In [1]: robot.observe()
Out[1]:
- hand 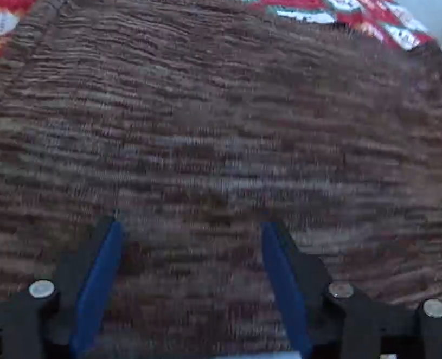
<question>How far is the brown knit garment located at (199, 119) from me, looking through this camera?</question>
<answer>The depth is 0.163 m.</answer>
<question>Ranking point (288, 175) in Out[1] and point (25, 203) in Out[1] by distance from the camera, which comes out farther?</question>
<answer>Point (288, 175) in Out[1], by depth.</answer>
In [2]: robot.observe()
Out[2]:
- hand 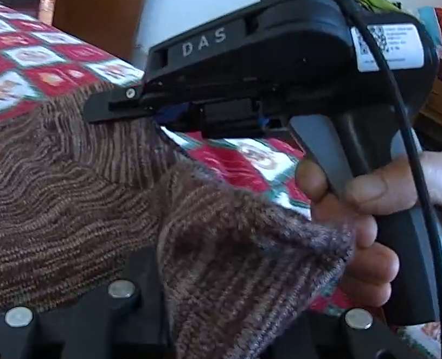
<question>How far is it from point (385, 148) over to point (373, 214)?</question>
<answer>Roughly 0.028 m.</answer>
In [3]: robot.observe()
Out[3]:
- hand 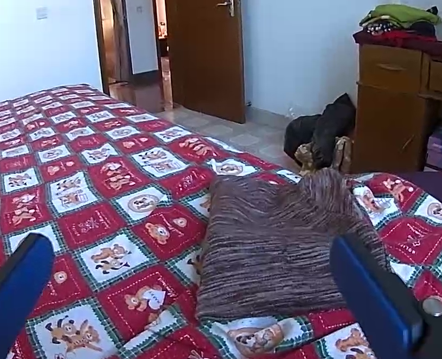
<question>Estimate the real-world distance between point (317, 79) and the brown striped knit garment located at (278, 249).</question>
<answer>~1.876 m</answer>
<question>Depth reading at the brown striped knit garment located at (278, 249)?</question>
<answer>Roughly 0.351 m from the viewpoint.</answer>
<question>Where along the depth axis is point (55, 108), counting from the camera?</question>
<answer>The camera is 1.066 m from point (55, 108).</answer>
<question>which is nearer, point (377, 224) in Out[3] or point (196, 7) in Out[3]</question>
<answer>The nearer one is point (377, 224) in Out[3].</answer>
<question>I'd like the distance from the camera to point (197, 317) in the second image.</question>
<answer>The depth is 0.080 m.</answer>
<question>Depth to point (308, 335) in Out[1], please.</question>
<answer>About 0.070 m from the camera.</answer>
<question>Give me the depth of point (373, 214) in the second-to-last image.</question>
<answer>Somewhere near 0.125 m.</answer>
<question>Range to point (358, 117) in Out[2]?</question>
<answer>It's 0.131 m away.</answer>
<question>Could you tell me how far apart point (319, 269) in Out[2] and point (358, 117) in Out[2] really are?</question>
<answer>Approximately 0.077 m.</answer>
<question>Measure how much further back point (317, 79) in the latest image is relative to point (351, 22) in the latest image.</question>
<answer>About 0.364 m further away.</answer>
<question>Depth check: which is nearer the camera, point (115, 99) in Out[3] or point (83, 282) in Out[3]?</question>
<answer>Point (83, 282) in Out[3] sits closer.</answer>
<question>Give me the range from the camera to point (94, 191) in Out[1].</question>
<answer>It's roughly 0.125 m from the lens.</answer>
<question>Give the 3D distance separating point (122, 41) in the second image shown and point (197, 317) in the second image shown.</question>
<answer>roughly 2.326 m</answer>
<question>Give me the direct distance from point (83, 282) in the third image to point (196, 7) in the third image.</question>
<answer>2.620 m or so.</answer>
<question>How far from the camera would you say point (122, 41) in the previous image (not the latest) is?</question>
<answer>It's about 2.080 m away.</answer>
